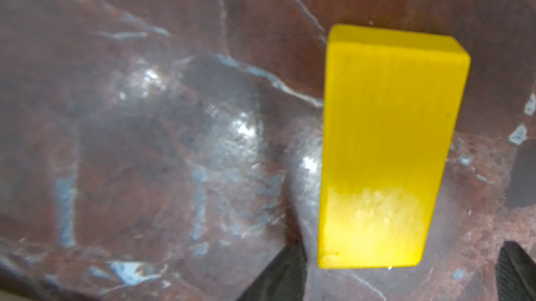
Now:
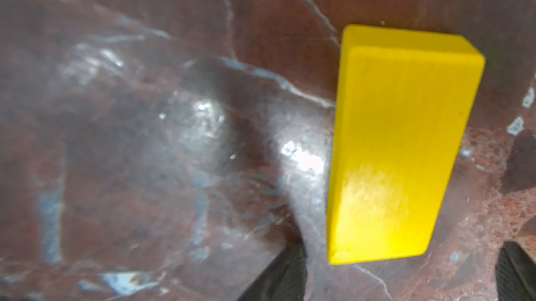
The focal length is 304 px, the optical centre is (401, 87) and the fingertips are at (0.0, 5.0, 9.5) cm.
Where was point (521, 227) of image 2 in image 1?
[531, 247]
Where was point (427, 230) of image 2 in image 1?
[420, 238]
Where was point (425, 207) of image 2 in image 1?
[415, 212]
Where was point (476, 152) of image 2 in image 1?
[476, 161]
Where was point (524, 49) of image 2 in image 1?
[522, 53]
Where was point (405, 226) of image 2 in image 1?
[396, 232]
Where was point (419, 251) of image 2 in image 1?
[413, 261]
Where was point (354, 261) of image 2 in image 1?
[344, 266]
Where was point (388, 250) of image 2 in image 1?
[380, 257]
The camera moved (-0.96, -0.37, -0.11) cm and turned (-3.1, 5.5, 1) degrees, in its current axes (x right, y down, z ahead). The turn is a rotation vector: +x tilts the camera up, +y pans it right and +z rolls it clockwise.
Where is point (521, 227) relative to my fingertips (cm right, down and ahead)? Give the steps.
Match in image 1: (531, 247)
Lens distortion: small
With the camera's turn undone = (531, 247) rotated by (3.1, -5.5, -1) degrees = (497, 220)
Shift in x = 497 − 521 = -24 px
Pixels from centre = 497 − 401 = 96 px
Depth = (focal length × move right − pixels from centre × move ahead) ÷ shift = (304 × (-0.96) − 96 × (-0.11)) ÷ (-24) = (-291.84 − (-10.56)) ÷ (-24) = -281.28 ÷ (-24) = 11.7 cm
Right of the camera ≈ 4.6 cm
Down from the camera ≈ 5.1 cm
From the fingertips = (right, down, depth) − fingertips = (4.6, 5.1, 11.7) − (0.0, 5.0, 9.5) = (4.6, 0.1, 2.2) cm
Would closing now pinch that exact spot? no
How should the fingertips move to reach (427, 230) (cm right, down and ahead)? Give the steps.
Match in image 1: (420, 238)
Lens distortion: small
With the camera's turn undone = (420, 238) rotated by (3.1, -5.5, -1) degrees = (393, 218)
Shift in x = 393 − 427 = -34 px
Pixels from centre = 393 − 401 = -8 px
Depth = (focal length × move right − pixels from centre × move ahead) ÷ shift = (304 × (-0.96) − (-8) × (-0.11)) ÷ (-34) = (-291.84 − 0.88) ÷ (-34) = -292.72 ÷ (-34) = 8.6 cm
Right of the camera ≈ 0.8 cm
Down from the camera ≈ 3.8 cm
From the fingertips = (right, down, depth) − fingertips = (0.8, 3.8, 8.6) − (0.0, 5.0, 9.5) = (0.8, -1.2, -0.9) cm
Would closing now pinch that exact spot? maybe
